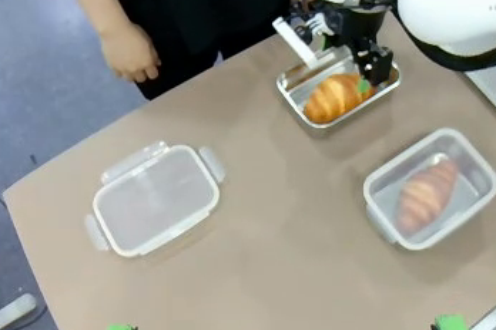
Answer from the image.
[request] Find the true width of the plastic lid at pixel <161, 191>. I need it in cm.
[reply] 21.2 centimetres.
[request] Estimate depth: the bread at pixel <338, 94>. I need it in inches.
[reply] 31.8 inches.
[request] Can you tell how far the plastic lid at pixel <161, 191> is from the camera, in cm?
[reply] 79.5 centimetres.
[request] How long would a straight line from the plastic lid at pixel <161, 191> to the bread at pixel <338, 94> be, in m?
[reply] 0.317 metres.
